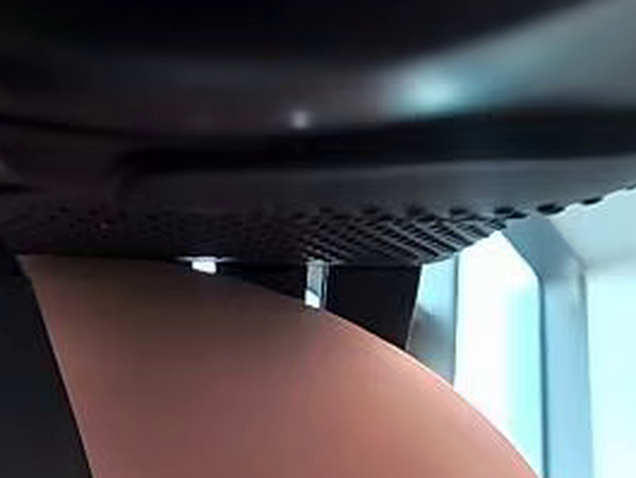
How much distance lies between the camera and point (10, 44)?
5.1cm

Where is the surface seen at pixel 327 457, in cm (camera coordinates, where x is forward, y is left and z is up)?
(11.2, -0.2, -3.5)

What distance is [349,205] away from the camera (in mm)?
72

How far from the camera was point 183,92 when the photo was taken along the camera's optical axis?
0.055m

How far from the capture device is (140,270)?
0.118 m

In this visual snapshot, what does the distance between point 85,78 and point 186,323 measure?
67 millimetres

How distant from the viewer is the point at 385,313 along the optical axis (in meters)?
0.136

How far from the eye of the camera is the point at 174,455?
10.7 centimetres

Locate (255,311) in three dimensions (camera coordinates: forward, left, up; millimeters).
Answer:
(118, 10, -12)

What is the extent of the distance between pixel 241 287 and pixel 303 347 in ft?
0.047

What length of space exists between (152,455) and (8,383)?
0.051m

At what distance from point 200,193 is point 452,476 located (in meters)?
0.076

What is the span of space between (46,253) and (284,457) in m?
0.048

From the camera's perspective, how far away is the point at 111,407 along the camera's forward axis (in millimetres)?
109

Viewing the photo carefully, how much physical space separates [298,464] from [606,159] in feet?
0.215

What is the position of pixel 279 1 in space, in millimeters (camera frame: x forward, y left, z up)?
(52, 3, 15)

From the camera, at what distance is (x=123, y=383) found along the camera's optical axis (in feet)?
0.360

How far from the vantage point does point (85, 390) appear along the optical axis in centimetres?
10.9
